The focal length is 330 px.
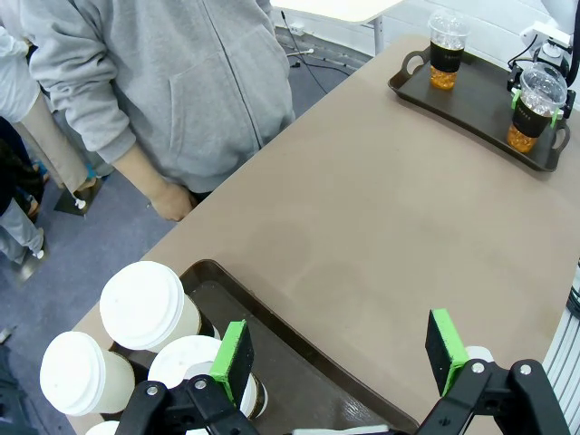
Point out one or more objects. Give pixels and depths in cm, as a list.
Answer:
- white cups (146,309): 27.5 cm

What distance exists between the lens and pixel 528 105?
1.379 feet

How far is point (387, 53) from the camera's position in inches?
28.83

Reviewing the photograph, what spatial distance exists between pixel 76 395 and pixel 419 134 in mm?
650

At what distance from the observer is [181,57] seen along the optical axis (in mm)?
460

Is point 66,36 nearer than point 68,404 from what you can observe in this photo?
No

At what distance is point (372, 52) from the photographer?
7.575ft

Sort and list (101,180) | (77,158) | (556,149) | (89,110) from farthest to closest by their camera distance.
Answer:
(101,180), (77,158), (556,149), (89,110)

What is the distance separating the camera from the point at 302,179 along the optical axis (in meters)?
0.552

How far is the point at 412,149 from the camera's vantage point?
1.824ft

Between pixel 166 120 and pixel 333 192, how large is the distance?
1.025 feet

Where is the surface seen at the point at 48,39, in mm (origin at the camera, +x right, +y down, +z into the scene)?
(-345, -261, 323)

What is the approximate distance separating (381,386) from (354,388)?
39mm

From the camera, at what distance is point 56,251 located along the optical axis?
1682mm

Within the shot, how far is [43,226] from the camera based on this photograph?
1.809 meters

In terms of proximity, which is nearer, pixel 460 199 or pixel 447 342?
pixel 447 342

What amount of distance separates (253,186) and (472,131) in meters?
0.432

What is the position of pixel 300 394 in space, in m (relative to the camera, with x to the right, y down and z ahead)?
(0.013, 0.217, 0.375)
